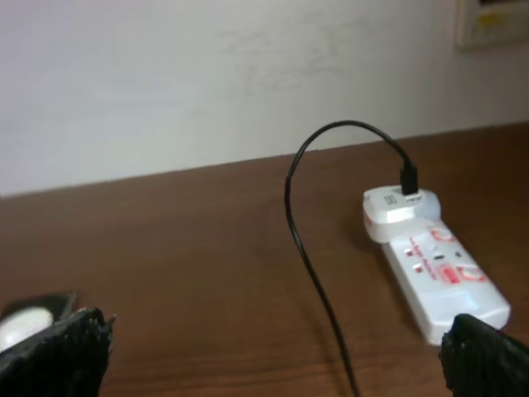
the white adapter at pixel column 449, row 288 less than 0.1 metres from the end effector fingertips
no
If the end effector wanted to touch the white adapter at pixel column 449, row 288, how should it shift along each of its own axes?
0.135 metres to the right / 0.114 metres down / 0.159 metres forward
